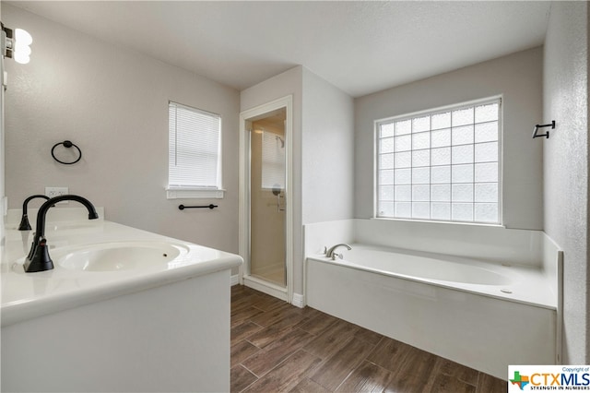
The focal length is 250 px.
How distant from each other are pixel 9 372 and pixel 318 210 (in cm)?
237

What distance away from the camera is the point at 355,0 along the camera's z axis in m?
1.65

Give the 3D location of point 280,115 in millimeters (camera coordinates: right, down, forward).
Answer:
(-166, -939, 2867)

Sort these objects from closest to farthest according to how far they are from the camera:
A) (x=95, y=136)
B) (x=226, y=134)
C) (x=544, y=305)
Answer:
(x=544, y=305) < (x=95, y=136) < (x=226, y=134)

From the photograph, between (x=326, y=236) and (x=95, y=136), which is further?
(x=326, y=236)

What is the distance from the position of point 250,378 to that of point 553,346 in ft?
5.63

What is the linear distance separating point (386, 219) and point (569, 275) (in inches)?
74.6

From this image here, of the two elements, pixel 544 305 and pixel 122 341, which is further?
pixel 544 305

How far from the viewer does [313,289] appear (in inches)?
95.6

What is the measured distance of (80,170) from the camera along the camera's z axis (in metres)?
1.94

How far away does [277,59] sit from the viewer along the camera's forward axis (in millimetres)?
2375

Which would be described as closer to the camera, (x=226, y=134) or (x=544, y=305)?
(x=544, y=305)

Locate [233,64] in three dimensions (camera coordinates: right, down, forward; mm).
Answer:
(-611, -1318, 2453)

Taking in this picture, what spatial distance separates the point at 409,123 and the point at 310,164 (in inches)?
55.3

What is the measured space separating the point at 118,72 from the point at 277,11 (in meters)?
1.48

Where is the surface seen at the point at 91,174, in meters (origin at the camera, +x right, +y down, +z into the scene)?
(-1.64, -0.17, 1.98)

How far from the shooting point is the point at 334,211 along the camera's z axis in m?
2.93

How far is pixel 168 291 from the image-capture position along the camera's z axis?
70 cm

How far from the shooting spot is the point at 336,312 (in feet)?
7.39

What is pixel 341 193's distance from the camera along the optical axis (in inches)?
121

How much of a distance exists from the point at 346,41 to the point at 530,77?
1.67m

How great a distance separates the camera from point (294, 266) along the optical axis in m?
2.54

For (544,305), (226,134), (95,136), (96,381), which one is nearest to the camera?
(96,381)
